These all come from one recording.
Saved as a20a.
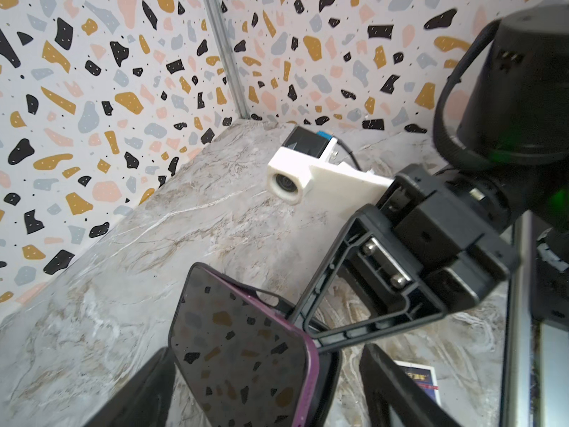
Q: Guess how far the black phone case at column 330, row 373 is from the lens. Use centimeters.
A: 12.5 centimetres
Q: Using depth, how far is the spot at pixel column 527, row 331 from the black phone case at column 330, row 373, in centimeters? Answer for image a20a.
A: 29.1 centimetres
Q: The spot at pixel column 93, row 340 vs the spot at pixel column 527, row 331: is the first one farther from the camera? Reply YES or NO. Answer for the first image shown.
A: YES
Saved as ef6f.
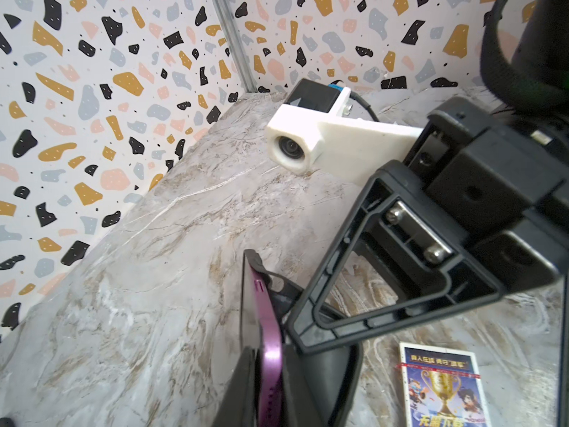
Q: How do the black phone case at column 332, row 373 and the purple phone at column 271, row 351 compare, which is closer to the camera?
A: the purple phone
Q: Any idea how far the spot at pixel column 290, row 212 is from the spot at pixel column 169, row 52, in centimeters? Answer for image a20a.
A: 50.9 centimetres
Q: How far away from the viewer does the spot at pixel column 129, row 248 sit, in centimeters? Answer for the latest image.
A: 46.4 centimetres
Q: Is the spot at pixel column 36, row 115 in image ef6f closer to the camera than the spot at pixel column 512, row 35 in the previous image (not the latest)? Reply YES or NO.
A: NO
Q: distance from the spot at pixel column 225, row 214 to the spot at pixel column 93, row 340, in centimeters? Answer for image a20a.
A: 29.9 centimetres
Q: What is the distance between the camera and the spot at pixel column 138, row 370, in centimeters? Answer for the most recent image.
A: 30.5 centimetres
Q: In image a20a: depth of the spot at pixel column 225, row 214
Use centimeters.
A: 50.0 centimetres
